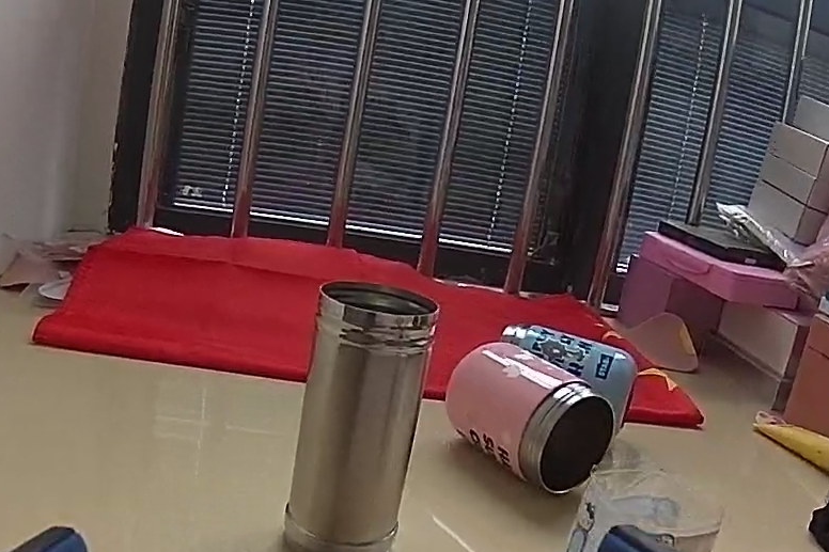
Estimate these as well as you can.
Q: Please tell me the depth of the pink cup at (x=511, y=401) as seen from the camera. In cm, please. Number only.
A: 56.5
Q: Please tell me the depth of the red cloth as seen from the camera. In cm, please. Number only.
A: 81.1
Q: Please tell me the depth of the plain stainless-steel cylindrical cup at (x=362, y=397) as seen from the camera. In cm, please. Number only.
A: 41.7
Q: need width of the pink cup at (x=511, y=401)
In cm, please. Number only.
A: 8.1
